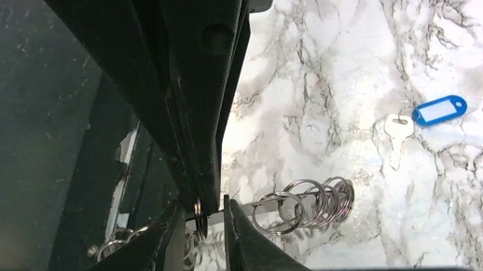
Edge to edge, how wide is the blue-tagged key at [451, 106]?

2.2 cm or so.

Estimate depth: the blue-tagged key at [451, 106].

Maybe 33.9 cm.

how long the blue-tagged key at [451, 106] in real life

close to 5.0 cm

